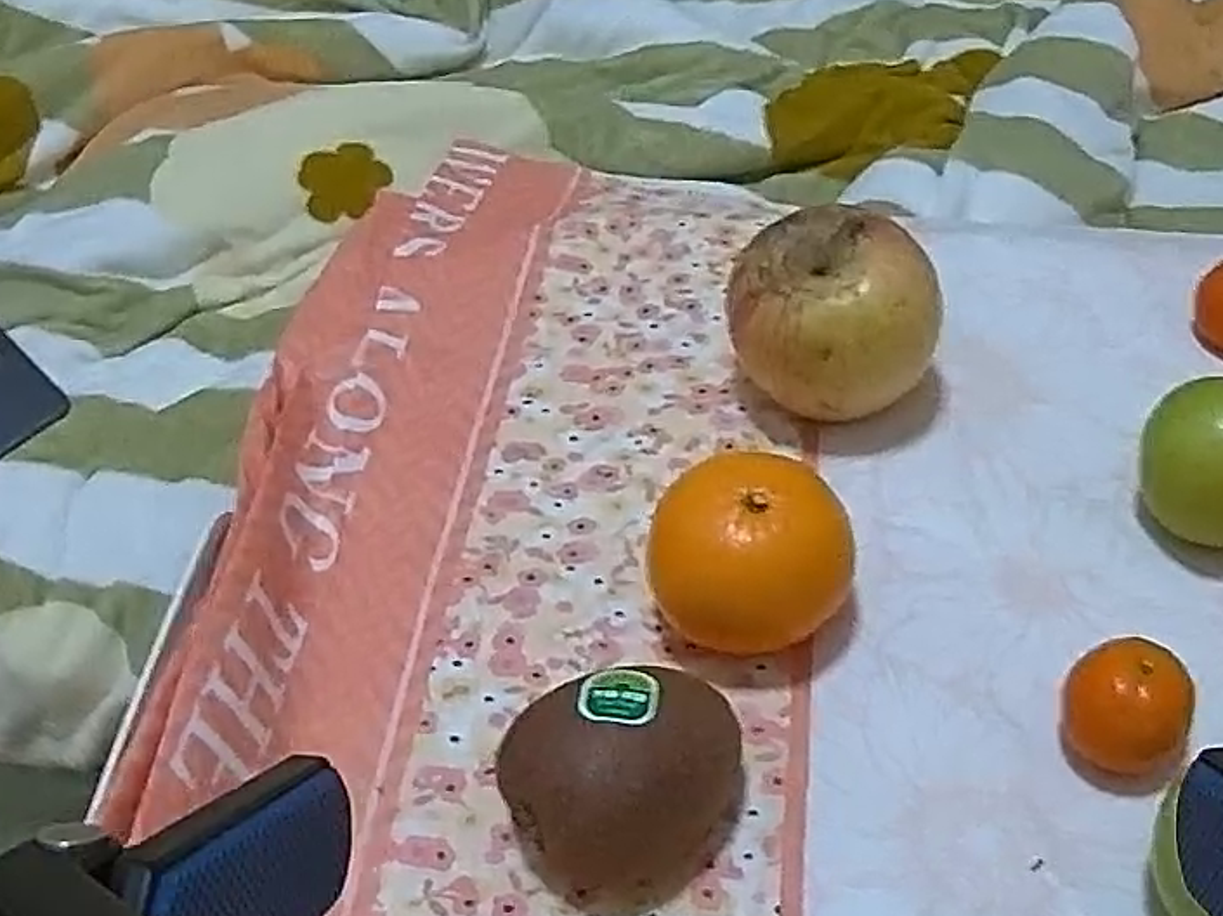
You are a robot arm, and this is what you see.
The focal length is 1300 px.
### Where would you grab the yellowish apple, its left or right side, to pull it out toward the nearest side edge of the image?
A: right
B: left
A

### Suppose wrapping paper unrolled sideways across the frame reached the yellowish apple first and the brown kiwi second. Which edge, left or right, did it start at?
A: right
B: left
A

